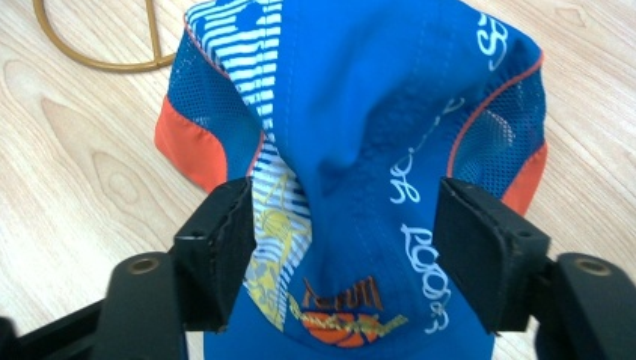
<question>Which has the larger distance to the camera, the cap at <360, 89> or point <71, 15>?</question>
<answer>point <71, 15></answer>
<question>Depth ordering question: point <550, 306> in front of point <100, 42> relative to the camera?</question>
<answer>Yes</answer>
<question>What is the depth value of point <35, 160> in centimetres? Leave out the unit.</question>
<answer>20.7</answer>
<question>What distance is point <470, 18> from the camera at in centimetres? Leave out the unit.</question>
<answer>10.1</answer>
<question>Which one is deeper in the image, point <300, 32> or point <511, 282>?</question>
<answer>point <300, 32></answer>
